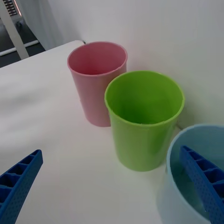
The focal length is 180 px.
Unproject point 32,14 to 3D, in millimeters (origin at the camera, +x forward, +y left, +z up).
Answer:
(2071, 938, 1148)

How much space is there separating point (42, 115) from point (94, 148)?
0.785 feet

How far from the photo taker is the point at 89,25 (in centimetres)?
85.5

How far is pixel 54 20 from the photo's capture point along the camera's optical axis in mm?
1350

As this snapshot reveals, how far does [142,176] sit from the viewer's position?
0.499m

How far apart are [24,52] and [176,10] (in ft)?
5.309

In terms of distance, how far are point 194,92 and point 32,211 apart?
0.509 metres

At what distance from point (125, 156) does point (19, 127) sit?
0.395 metres

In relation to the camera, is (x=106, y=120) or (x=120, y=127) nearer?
(x=120, y=127)

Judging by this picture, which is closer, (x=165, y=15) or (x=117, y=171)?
(x=165, y=15)

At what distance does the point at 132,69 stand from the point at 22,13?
2.976 metres

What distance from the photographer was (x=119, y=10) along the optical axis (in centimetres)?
59.3

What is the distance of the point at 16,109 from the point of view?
0.692 metres

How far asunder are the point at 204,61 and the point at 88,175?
0.410m

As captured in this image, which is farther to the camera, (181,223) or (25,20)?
(25,20)

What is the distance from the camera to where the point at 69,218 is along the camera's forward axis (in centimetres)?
44.6

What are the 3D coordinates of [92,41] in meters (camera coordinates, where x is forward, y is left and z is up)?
(0.905, 0.098, 0.357)

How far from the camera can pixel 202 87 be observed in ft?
1.473

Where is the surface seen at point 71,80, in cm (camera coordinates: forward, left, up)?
(77.7, 17.2, 13.3)

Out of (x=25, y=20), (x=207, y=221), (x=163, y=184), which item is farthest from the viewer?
(x=25, y=20)

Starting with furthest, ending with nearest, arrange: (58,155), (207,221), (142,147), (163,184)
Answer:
1. (58,155)
2. (142,147)
3. (163,184)
4. (207,221)

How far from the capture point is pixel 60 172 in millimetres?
520

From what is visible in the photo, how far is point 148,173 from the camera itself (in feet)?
1.648
